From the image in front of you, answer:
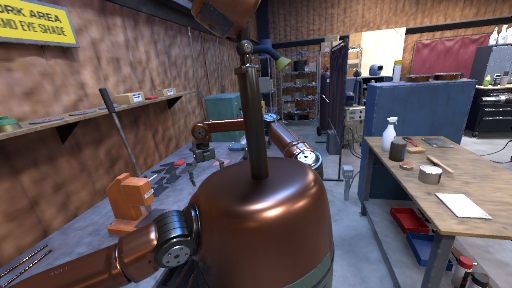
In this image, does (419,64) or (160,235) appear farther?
(419,64)

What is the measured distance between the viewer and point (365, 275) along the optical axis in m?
1.605

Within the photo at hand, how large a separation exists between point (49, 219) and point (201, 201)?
44.45 inches

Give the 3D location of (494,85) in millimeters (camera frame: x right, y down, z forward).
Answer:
(4204, -1031, 3615)

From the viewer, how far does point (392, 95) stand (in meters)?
1.864

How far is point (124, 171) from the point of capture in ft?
4.951

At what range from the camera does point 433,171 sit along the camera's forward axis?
1.165m

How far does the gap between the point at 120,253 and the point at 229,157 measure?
1361mm

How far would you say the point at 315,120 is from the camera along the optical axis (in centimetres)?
560.7

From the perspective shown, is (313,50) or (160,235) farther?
(313,50)

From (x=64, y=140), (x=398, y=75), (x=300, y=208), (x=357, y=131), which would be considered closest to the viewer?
(x=300, y=208)

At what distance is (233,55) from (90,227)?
349.0cm

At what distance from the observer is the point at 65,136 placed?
3.549 feet

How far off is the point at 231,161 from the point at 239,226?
129.0 centimetres

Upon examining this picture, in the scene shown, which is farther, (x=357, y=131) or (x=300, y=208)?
(x=357, y=131)

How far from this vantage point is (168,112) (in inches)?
78.38

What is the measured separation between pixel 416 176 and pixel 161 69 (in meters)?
2.175

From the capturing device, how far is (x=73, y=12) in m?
1.175

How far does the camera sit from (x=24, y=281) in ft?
1.404

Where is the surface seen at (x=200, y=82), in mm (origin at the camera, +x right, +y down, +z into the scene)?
(-708, -785, 2617)

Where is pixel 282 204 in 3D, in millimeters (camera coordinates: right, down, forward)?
(58, 132, 449)

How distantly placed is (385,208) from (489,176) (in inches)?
36.49

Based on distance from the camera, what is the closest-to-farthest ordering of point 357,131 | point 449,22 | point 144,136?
point 144,136 → point 357,131 → point 449,22
